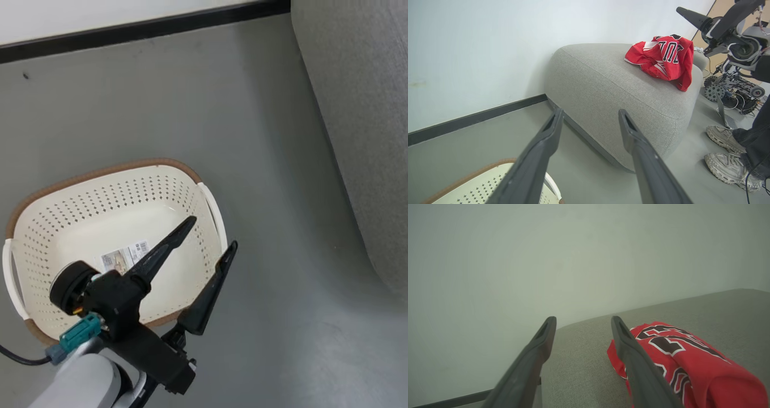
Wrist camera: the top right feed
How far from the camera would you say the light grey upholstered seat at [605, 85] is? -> 419 millimeters.
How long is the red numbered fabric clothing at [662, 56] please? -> 190 millimeters.
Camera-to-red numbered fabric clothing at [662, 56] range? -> 397 millimeters.
